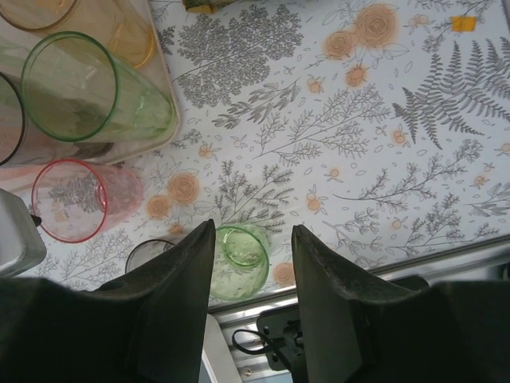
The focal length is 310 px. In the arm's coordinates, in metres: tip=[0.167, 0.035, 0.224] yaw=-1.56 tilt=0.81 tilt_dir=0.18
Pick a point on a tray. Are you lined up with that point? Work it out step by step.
Tray: at (17, 179)
Where the gripper would land if it went straight down: (287, 194)
Gap right in the picture ≈ -0.356 m
Gap up in the picture ≈ 0.013 m
Picture right, in the arm's axes = (cos(yaw), sin(yaw)) = (cos(-1.56), sin(-1.56)) = (0.011, -1.000)
Picture up, in the arm's axes = (-sin(yaw), cos(yaw)) = (1.000, 0.011)
Move = gap right · picture right + gap up · picture up = -0.356 · (0.011, -1.000) + 0.013 · (1.000, 0.011) = (0.009, 0.356) m
New position = tip + move = (0.167, 0.035) + (0.009, 0.356) = (0.176, 0.391) m
Distance to move = √(0.009² + 0.356²) = 0.356 m
Lined up (within 0.02 m)? 0.356 ≥ 0.02, so no
